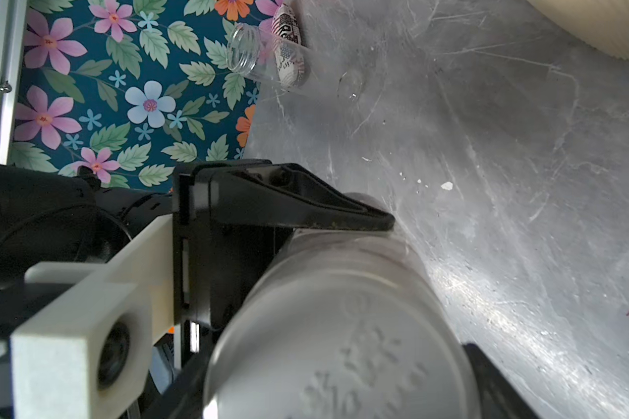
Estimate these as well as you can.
how far the lid from gripper fingers
Round it.
Something like 2cm.
